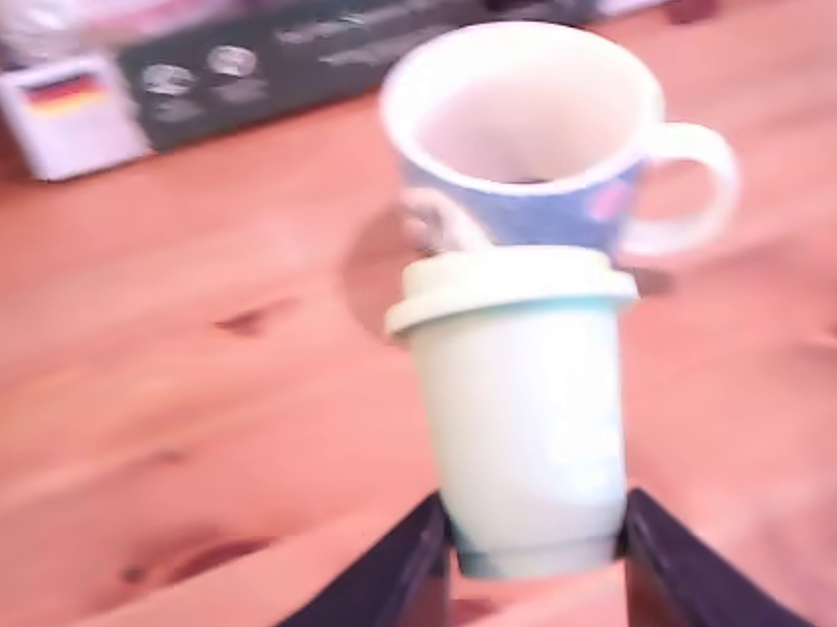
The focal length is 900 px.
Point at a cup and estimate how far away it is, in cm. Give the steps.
Position in the image: (511, 329)
Endpoints: (511, 248), (511, 578)
Apparent size = 578 - 248 = 330 px
Physical size ≈ 4.2 cm
Depth = focal length · physical size / apparent size = 900 · 4.2 / 330 = 11.5 cm
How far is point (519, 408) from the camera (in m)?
0.112
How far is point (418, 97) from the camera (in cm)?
28.7
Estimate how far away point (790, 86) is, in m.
0.404
